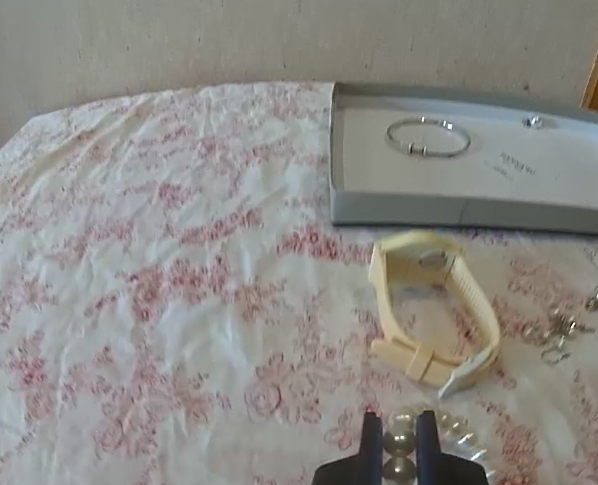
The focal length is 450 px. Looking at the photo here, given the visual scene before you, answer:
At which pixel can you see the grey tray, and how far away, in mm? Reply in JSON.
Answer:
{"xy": [474, 212], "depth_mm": 263}

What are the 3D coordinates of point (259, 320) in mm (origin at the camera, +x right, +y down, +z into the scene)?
(-21, 39, 227)

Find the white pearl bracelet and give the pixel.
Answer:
[398, 461]

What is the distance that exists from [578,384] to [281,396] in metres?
0.149

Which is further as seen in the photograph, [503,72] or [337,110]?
[503,72]

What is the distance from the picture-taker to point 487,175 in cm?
32.4

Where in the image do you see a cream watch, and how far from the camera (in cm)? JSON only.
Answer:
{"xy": [434, 309], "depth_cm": 22.6}

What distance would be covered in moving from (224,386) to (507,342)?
0.472 ft

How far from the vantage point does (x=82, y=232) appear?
0.975 feet

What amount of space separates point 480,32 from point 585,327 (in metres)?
0.376

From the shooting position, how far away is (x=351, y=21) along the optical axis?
0.449 meters

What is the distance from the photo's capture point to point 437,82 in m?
0.488

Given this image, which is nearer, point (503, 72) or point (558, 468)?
point (558, 468)

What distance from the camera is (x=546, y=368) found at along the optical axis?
0.192 m

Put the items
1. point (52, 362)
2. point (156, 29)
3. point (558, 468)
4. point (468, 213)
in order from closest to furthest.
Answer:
1. point (558, 468)
2. point (52, 362)
3. point (468, 213)
4. point (156, 29)

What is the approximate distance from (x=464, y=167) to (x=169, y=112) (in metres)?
0.296

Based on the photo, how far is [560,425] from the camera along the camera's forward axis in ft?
0.547

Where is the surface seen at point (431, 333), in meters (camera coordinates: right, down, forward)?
(0.067, 0.046, 0.213)

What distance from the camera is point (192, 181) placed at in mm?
332

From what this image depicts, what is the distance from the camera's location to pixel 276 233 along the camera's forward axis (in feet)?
0.913

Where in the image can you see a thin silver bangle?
(428, 136)
